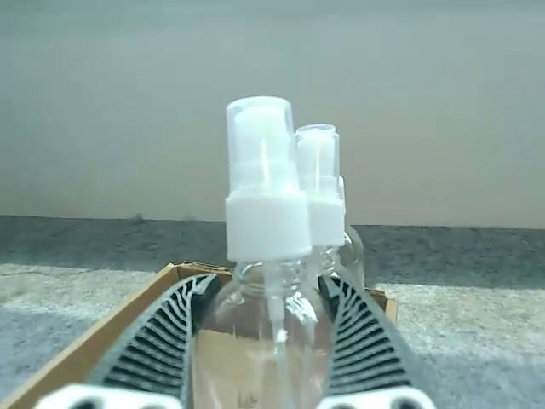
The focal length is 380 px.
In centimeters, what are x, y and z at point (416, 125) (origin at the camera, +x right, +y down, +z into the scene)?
(12.7, -7.5, 36.4)

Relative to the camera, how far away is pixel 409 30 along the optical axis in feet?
1.10

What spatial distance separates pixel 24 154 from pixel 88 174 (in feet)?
0.27

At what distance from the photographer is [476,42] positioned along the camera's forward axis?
33.0cm

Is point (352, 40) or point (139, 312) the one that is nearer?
point (139, 312)

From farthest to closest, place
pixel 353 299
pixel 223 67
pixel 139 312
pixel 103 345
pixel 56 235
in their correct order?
pixel 56 235
pixel 223 67
pixel 139 312
pixel 103 345
pixel 353 299

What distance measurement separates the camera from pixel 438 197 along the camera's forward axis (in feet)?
1.26

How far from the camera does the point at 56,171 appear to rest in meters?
0.45

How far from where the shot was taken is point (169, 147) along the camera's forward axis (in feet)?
1.36

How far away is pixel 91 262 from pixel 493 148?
1.284 ft

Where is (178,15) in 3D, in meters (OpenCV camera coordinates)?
(-0.098, -0.177, 0.361)

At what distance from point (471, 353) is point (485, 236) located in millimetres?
168

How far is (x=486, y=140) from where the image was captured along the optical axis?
0.36m

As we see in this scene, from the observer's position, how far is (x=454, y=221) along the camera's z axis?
39.1 cm

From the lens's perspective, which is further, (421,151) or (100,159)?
(100,159)

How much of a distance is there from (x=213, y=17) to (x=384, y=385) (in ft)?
1.18

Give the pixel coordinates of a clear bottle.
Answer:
(256,342)

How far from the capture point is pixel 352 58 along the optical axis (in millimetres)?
351
